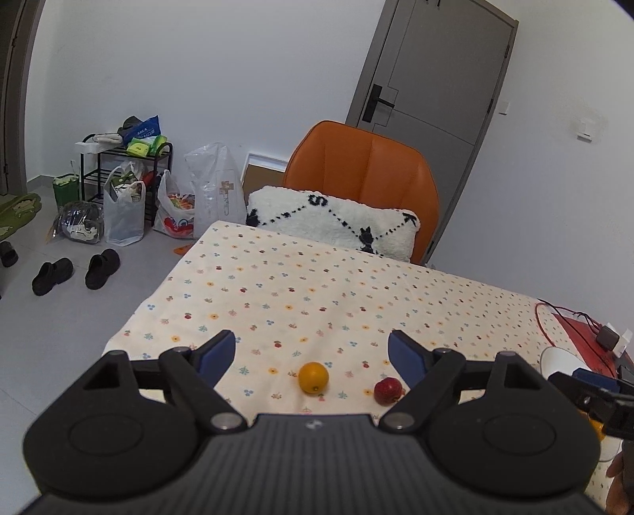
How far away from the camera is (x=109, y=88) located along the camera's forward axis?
133.9 cm

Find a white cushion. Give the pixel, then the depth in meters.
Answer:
(336, 222), 0.723 meters

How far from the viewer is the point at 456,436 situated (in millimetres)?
50

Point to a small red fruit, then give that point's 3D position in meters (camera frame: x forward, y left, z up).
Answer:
[387,391], at (0.228, -0.063, -0.107)

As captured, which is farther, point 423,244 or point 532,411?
point 423,244

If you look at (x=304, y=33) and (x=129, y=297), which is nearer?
(x=129, y=297)

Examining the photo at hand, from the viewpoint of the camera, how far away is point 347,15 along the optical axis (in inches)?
47.85

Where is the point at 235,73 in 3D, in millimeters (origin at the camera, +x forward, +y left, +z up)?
(1401, 445, 1108)

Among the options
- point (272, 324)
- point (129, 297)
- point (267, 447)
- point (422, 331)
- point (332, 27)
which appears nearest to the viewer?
point (267, 447)

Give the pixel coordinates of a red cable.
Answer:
[539, 324]

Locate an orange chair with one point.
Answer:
(364, 174)

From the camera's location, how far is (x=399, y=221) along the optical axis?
2.607 ft

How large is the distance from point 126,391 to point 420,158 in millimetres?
944

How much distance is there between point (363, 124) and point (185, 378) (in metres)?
1.753

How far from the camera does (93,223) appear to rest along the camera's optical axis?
1319mm

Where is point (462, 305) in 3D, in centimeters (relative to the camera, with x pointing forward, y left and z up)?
(41.9, -23.6, -6.4)

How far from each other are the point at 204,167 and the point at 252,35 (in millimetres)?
839

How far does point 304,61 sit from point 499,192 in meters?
1.326

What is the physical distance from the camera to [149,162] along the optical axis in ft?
4.890

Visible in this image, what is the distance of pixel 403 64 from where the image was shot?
1361mm

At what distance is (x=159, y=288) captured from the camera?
0.271 m

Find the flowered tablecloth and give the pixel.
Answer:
[317,292]

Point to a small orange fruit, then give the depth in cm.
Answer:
(313, 378), 21.9 cm
